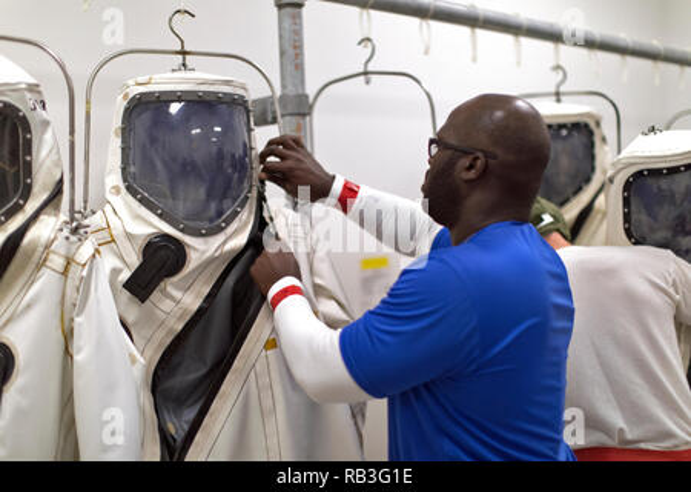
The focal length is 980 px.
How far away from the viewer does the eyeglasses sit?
about 1.84 m
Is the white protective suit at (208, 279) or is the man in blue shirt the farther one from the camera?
the white protective suit
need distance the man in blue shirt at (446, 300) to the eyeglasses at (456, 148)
about 0.31 m
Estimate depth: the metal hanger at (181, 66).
about 2.12 m
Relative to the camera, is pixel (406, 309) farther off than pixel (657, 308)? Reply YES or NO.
NO
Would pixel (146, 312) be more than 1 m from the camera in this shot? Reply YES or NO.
YES
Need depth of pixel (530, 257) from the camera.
about 1.78 m
